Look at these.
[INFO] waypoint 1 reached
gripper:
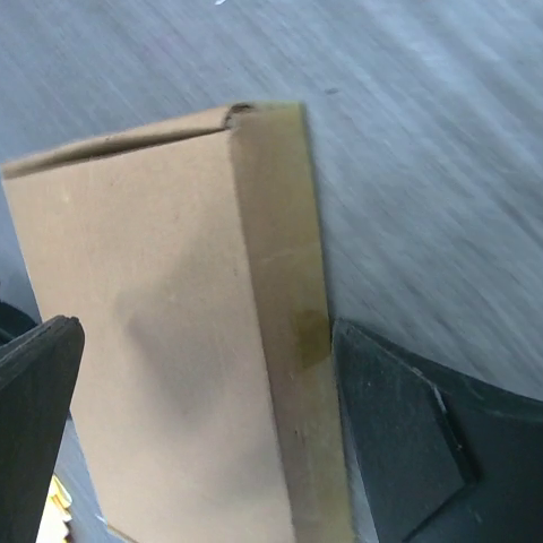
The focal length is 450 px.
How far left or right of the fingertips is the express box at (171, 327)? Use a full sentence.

Centering the tool tip on the express box at (171, 327) calls for a sideways translation of 12 millimetres left.

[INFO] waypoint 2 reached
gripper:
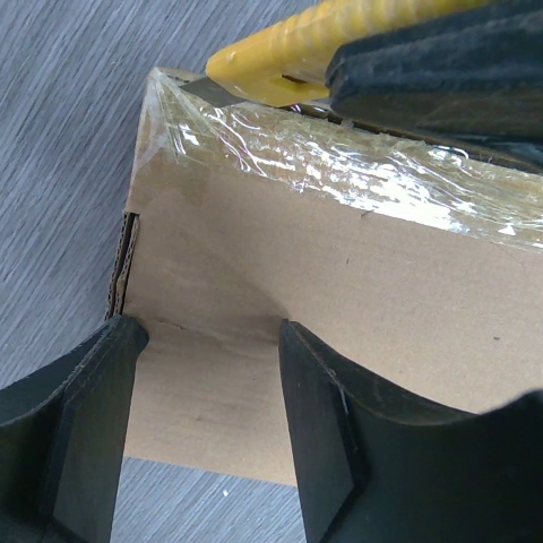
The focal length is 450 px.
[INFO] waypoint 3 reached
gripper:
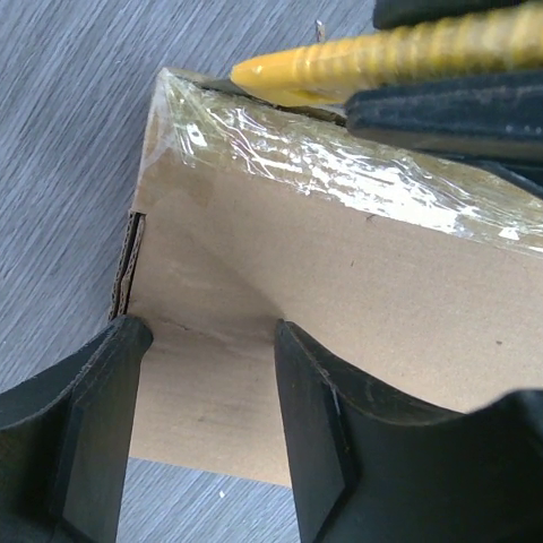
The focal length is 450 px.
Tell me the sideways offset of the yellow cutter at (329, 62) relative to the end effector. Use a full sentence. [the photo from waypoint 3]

Measured left/right from the fingertips, the yellow cutter at (329, 62) sits 26 millimetres right.

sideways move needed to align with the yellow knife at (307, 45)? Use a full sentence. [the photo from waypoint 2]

Compared with the fingertips, the yellow knife at (307, 45) sits off to the side by 17 millimetres right.

